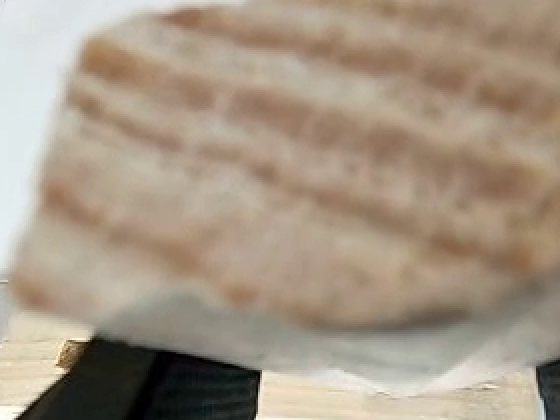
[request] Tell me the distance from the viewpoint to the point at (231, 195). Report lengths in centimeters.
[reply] around 6.4 centimeters
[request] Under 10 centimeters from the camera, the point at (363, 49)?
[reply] yes
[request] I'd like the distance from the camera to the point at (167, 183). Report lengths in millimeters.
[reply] around 67 millimeters
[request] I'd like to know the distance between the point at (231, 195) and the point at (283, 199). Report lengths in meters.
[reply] around 0.006 meters
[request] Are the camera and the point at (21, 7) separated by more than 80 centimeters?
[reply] no
